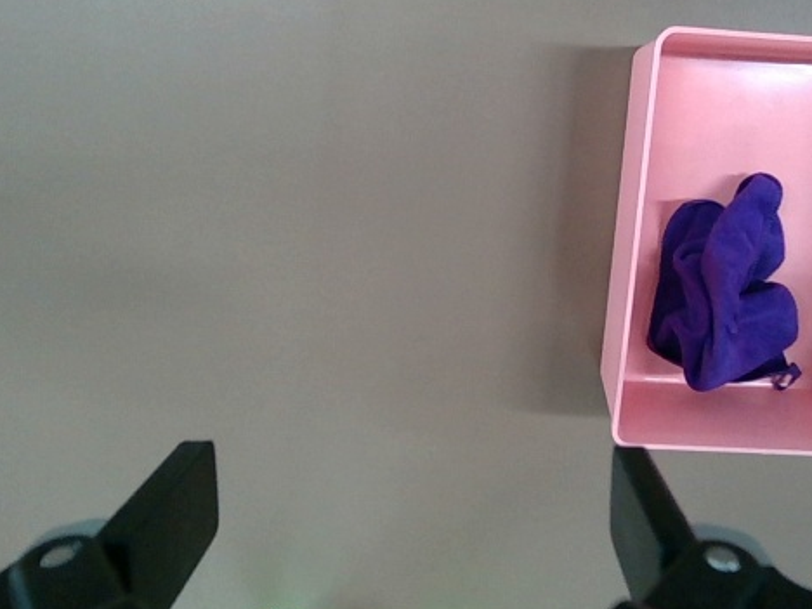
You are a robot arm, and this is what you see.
I need to center on the cloth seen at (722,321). Shift left or right?
right
How far ahead, along the approach direction, is the cloth from the gripper fingers? Give it in centimeters.
35.7
